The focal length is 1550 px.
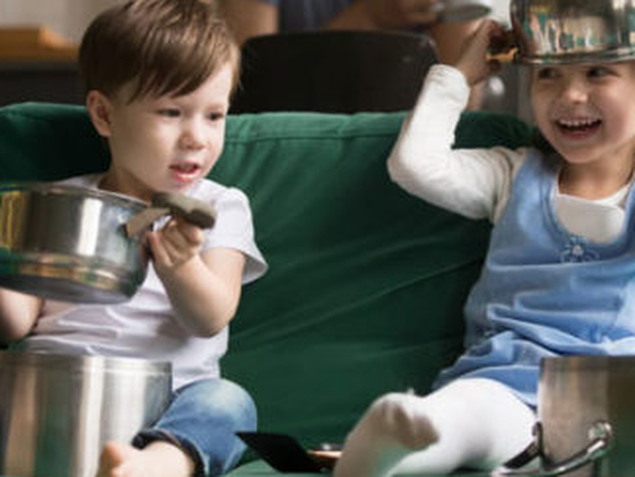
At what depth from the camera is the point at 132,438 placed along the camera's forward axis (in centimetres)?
171

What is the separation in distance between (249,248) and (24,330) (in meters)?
0.30

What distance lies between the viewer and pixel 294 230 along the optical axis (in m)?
2.08

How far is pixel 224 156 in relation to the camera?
6.98 feet

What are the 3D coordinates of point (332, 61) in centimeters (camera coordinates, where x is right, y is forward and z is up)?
(2, 257, 29)

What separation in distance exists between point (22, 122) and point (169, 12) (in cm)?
31

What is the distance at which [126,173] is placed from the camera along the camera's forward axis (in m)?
2.03

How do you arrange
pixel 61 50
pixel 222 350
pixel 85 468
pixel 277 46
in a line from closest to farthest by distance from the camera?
pixel 85 468, pixel 222 350, pixel 277 46, pixel 61 50

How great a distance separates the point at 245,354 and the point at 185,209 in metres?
0.45

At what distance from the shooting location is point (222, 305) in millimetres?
1895

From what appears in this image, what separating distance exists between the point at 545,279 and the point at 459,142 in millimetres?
285

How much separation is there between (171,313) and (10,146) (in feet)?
1.24

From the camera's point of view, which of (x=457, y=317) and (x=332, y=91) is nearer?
(x=457, y=317)

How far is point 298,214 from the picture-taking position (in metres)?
2.08

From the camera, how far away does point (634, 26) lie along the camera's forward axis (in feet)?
5.66

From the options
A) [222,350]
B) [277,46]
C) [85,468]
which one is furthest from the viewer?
[277,46]

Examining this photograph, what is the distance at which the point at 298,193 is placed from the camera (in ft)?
6.86

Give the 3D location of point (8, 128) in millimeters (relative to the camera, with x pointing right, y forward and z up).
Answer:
(-431, 2176, 154)

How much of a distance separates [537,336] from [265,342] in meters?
0.39

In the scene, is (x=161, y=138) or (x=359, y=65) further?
(x=359, y=65)

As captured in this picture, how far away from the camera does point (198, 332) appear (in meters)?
1.93

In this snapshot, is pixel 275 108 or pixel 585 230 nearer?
pixel 585 230

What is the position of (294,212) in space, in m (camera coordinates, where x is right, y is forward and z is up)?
(-0.03, 2.08, 0.03)
